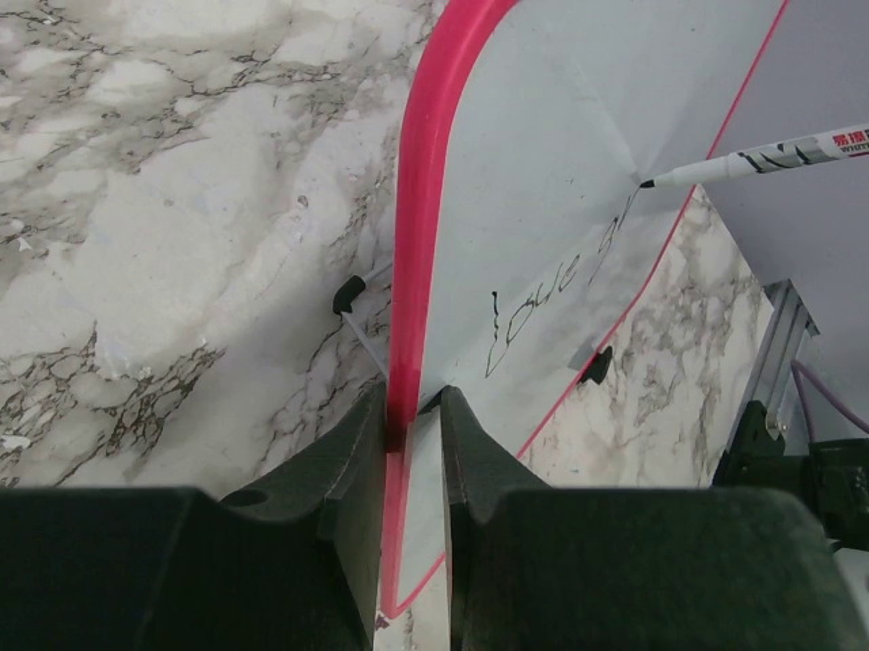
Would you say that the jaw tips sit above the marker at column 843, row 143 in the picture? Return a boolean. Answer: False.
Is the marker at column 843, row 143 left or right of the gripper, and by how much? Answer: 5.6 inches right, approximately.
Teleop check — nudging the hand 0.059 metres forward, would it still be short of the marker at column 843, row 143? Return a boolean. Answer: true
